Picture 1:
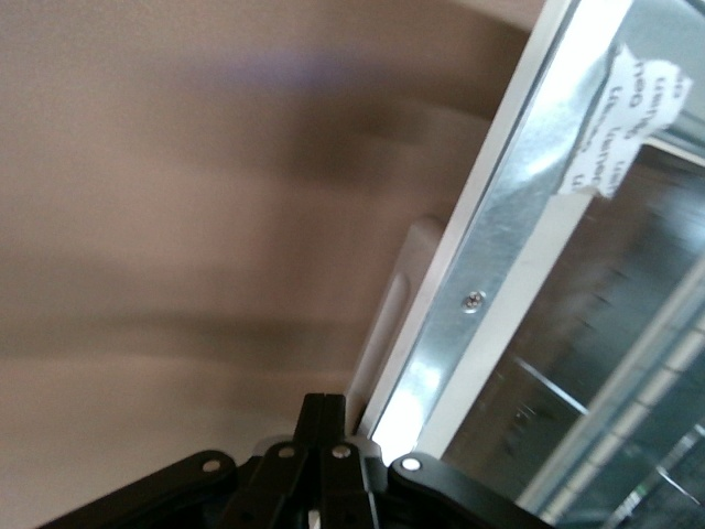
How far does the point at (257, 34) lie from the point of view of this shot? About 135mm.
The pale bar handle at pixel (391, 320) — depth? About 156mm.
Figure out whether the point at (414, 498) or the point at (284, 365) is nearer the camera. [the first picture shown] The point at (414, 498).
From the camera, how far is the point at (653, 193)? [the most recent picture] About 180mm.
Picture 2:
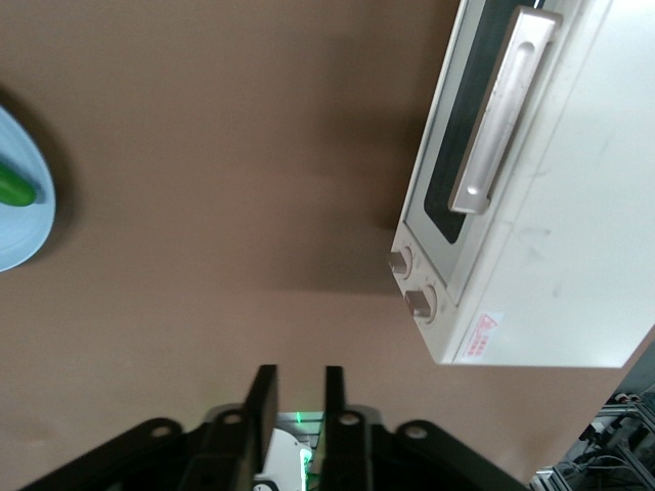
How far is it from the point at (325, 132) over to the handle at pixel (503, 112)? About 216mm.
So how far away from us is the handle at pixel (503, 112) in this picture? About 258mm.
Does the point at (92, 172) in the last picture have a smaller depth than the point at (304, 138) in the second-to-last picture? No.
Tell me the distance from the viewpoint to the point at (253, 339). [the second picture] About 569mm.
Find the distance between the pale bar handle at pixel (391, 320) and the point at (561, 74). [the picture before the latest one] About 94mm.
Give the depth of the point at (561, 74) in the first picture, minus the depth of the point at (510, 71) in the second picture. -150mm.
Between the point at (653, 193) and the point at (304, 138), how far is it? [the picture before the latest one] About 149mm.
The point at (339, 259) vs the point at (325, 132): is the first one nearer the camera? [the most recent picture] No.
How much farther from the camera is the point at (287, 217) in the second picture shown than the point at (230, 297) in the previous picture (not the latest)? 301mm.
